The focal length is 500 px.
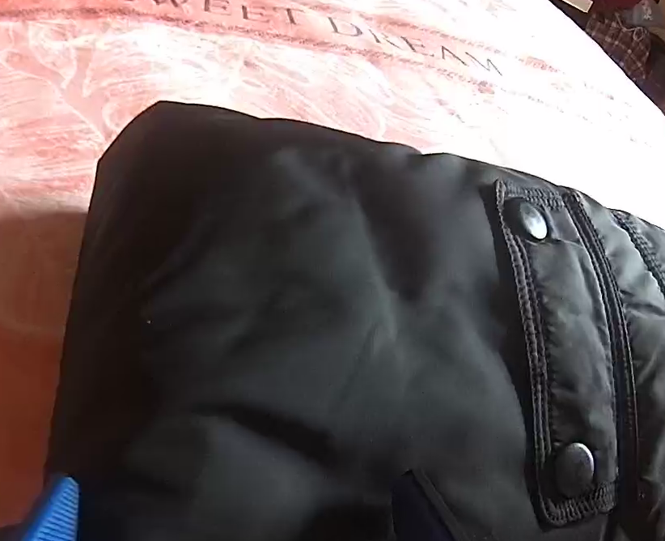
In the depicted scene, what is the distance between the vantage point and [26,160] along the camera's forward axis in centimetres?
24.0

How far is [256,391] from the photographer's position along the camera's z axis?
4.58 inches

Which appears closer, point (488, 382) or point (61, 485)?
point (61, 485)

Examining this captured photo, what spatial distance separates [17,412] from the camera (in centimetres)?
16.4

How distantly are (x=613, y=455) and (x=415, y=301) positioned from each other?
0.081 m

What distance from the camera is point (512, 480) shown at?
0.123 m

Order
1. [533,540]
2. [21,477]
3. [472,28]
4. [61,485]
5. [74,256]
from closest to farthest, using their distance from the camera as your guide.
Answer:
[61,485] < [533,540] < [21,477] < [74,256] < [472,28]

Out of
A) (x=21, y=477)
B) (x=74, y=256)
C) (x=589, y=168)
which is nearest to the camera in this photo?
(x=21, y=477)

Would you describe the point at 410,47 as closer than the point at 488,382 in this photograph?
No

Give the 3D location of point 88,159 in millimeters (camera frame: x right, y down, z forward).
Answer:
(-134, -67, 252)

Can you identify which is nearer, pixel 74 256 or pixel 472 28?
pixel 74 256

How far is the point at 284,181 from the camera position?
0.155 m

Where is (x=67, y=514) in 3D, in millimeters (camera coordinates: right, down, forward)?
(-58, 54, 90)

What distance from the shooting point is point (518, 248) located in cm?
16.1

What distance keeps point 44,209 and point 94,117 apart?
0.266 ft

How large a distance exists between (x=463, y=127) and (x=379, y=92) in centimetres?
7.5

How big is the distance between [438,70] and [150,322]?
1.377 feet

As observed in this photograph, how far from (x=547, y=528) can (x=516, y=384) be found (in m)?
0.043

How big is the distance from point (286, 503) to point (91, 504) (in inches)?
1.89

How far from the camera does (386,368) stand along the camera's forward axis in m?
0.128

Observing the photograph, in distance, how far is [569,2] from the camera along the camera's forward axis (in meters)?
1.569

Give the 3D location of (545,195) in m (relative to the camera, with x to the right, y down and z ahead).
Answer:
(0.084, -0.031, 0.181)

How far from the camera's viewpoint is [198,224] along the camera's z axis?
0.144 m
